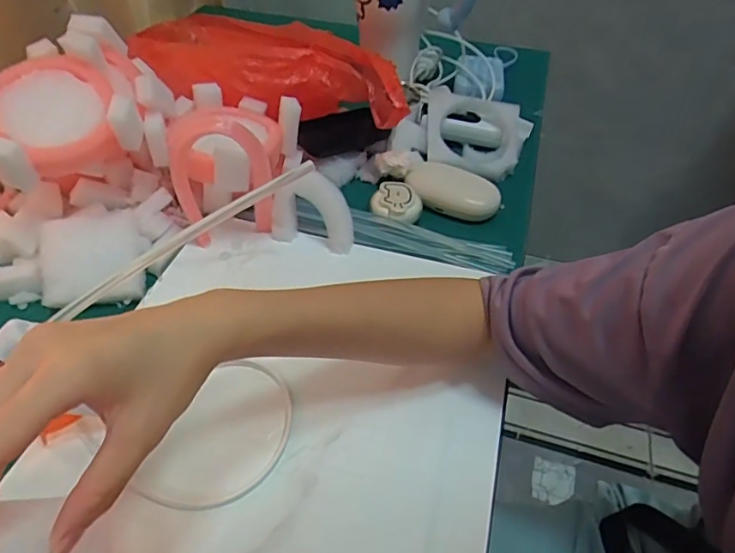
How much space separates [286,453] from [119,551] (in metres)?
0.107

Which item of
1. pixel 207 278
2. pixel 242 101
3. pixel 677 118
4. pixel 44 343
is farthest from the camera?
pixel 677 118

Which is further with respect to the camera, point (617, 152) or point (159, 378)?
point (617, 152)

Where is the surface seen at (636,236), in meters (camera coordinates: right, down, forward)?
(0.659, -0.098, 1.325)

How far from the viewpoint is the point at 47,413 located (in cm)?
20.2

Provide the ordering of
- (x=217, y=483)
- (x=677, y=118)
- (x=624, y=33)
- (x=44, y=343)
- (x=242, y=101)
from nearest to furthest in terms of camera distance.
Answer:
(x=44, y=343)
(x=217, y=483)
(x=242, y=101)
(x=624, y=33)
(x=677, y=118)

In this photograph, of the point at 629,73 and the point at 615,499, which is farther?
the point at 629,73

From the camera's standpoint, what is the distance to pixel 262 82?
549 mm

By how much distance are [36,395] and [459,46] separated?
0.668m

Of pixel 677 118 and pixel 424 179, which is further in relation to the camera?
pixel 677 118

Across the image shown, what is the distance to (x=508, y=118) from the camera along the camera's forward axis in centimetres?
63.3

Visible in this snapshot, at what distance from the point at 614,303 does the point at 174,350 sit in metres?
0.228

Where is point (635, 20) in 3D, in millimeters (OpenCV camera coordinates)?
(529, -506, 1056)

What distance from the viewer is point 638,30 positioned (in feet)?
3.529

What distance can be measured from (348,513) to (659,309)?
0.713 feet

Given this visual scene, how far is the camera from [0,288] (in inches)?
17.64

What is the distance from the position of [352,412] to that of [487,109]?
1.316ft

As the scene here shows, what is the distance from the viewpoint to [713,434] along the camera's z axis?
0.954ft

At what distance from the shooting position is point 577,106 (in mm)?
1255

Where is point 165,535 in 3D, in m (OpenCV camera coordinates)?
(-0.116, 0.147, 0.316)

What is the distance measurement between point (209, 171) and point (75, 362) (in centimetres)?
28.4

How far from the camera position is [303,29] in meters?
0.607

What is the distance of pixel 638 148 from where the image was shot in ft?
4.169
